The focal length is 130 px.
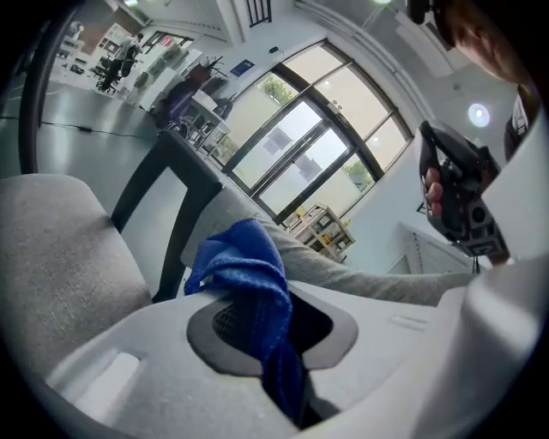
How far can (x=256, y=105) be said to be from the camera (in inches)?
89.58

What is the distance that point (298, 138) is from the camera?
243.7 cm

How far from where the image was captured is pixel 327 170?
8.467ft

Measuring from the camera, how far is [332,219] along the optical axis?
1393 millimetres

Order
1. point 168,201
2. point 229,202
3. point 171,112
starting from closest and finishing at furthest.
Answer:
point 229,202, point 168,201, point 171,112

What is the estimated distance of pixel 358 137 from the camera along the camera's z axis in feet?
7.52

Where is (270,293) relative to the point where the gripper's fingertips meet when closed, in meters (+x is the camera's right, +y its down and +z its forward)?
(-0.009, 0.006, -0.020)

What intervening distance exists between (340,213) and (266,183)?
1841 millimetres

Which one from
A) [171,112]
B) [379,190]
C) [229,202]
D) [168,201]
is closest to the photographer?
[229,202]

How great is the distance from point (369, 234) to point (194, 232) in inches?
127.22

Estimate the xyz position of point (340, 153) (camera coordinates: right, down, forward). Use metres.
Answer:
(1.511, -1.380, 2.484)

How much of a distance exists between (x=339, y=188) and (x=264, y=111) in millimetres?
2336

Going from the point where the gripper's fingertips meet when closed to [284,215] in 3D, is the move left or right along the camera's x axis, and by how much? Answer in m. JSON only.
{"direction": "right", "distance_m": 0.263}

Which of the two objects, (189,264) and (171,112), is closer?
(189,264)

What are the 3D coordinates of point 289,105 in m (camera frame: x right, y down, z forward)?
(0.368, -2.363, 2.221)

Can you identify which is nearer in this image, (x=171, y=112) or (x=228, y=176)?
(x=171, y=112)

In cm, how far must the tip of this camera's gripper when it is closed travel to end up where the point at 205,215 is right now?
10.2

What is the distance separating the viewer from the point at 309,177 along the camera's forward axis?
2.65 meters

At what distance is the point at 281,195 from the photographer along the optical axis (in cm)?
279.2

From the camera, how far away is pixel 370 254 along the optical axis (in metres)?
2.56

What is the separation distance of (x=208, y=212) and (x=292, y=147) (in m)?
2.80

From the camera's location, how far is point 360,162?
2501mm

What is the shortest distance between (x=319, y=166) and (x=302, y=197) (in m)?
0.77

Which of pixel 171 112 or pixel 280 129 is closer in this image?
pixel 171 112

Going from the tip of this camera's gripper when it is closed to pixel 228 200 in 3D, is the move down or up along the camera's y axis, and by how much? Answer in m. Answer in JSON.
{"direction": "up", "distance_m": 0.071}

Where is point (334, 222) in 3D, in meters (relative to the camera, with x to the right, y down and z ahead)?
(0.718, 0.068, 1.392)

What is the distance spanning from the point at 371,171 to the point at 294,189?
1920mm
